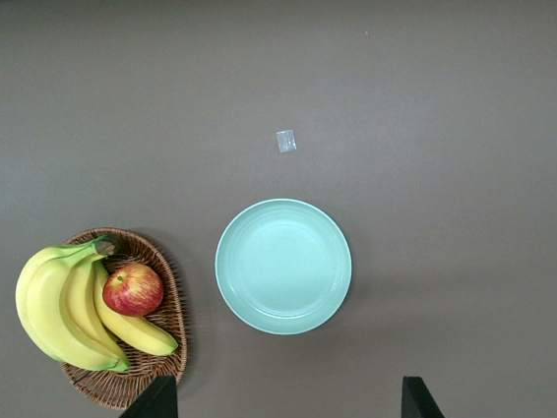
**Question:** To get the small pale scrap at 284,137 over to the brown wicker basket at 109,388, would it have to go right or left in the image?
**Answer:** left

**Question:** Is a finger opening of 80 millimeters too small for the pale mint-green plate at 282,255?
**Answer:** Yes

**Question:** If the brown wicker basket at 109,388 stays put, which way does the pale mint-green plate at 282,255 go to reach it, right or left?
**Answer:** left

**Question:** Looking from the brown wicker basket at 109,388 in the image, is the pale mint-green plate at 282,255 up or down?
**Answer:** up

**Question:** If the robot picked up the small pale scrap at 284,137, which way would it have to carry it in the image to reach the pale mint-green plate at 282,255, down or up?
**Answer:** down

